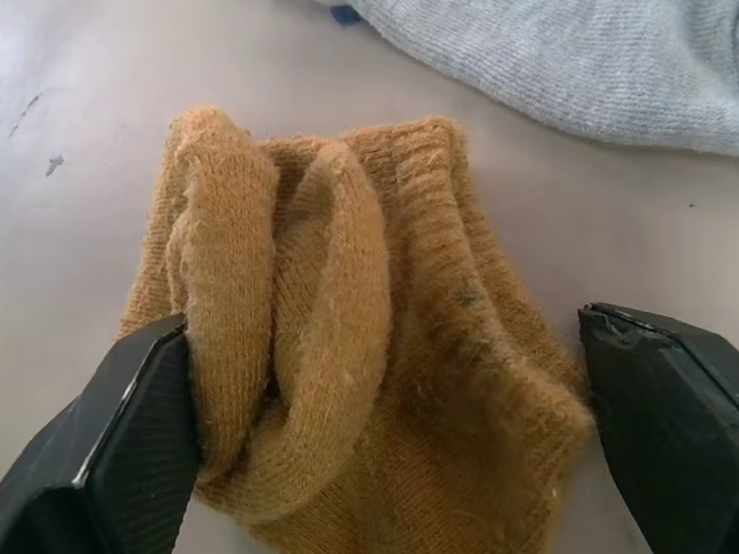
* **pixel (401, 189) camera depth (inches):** 3.9
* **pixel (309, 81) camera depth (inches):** 5.8
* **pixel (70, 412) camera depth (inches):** 2.5
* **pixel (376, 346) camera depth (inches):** 3.1
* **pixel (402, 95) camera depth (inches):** 5.4
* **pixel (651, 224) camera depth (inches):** 4.3
